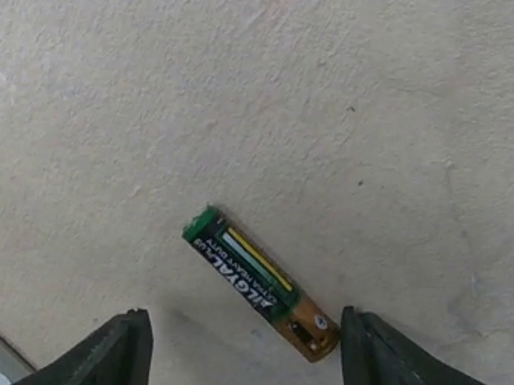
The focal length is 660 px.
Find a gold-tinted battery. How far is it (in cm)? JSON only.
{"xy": [263, 281], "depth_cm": 15.1}
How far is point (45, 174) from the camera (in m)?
0.158
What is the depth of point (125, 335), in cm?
12.1
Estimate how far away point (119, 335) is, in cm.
12.0
